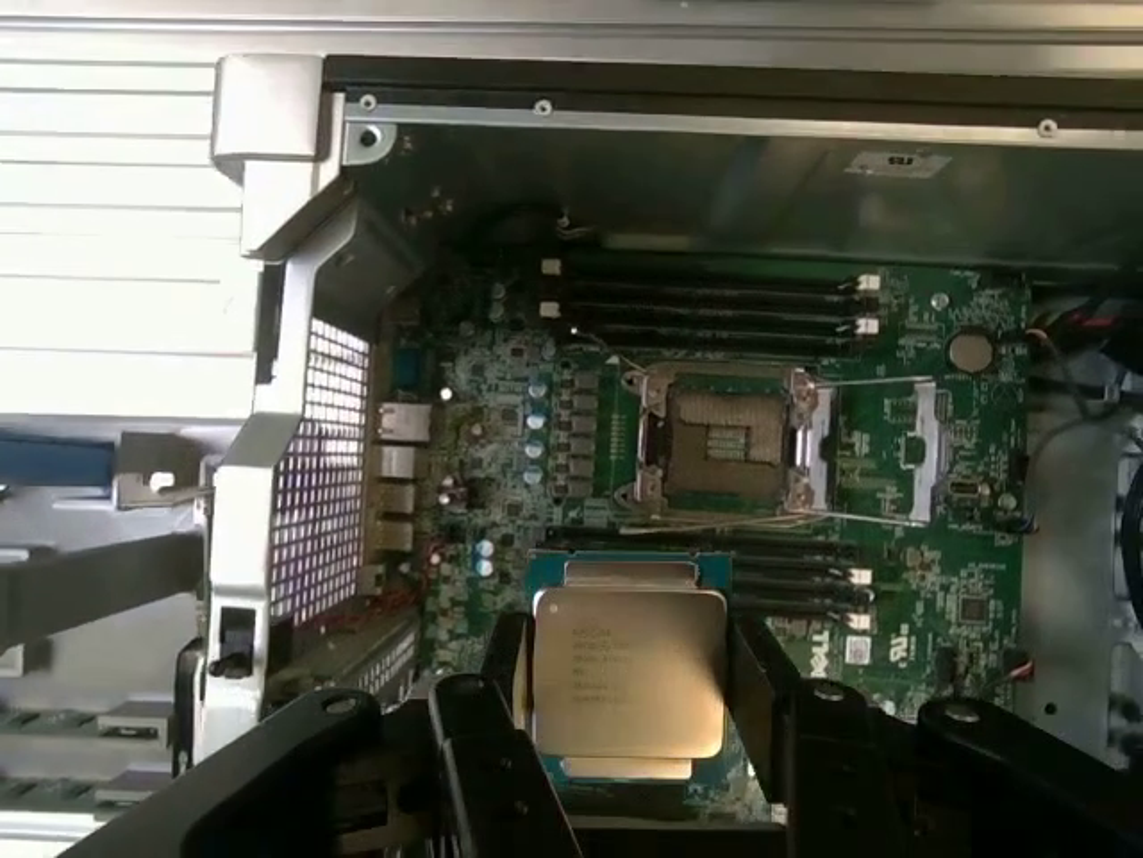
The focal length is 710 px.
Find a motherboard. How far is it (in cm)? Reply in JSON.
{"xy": [799, 424], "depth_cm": 33.5}
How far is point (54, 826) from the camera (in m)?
0.35
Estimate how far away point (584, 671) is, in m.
0.14
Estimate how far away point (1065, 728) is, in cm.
33.6
